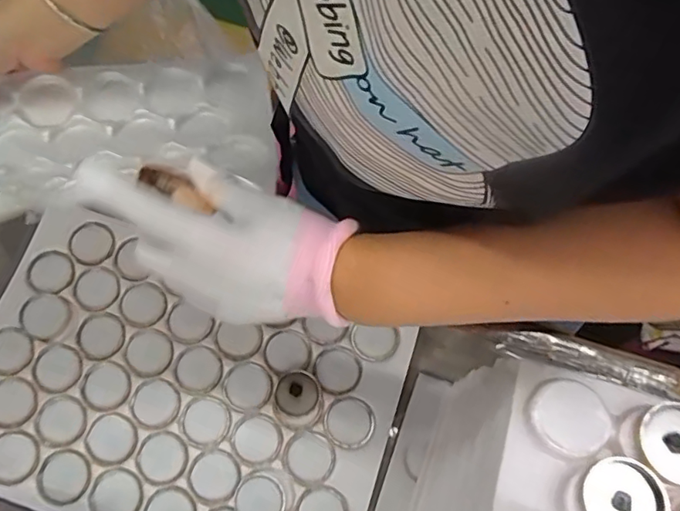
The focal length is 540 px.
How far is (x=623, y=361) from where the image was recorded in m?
0.615

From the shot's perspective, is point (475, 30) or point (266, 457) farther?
point (266, 457)

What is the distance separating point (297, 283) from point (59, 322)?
0.398 metres

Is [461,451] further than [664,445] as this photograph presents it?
Yes

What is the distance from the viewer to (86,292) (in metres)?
0.584

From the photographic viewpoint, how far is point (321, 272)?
29.3 cm

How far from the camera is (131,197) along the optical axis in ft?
0.924

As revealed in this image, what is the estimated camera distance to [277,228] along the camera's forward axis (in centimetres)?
29.3

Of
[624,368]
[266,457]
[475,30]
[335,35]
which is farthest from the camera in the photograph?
[624,368]

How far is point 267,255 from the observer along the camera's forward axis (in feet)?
0.957

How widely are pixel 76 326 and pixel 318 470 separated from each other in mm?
303

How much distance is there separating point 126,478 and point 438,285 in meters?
0.403

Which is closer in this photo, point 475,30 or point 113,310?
point 475,30

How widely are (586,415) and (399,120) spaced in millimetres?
238

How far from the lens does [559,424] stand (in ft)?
1.140

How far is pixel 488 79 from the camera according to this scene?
198mm

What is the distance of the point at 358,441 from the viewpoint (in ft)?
1.784

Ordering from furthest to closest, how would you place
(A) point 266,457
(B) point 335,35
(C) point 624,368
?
1. (C) point 624,368
2. (A) point 266,457
3. (B) point 335,35

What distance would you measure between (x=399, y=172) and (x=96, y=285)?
1.459ft

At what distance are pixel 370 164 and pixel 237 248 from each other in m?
0.083

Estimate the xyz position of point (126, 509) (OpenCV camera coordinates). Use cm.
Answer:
(-21.0, 24.9, 50.5)

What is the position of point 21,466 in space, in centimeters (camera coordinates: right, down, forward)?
(-31.7, 21.0, 50.9)

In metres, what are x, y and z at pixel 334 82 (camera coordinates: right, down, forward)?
(-0.003, -0.077, 0.249)
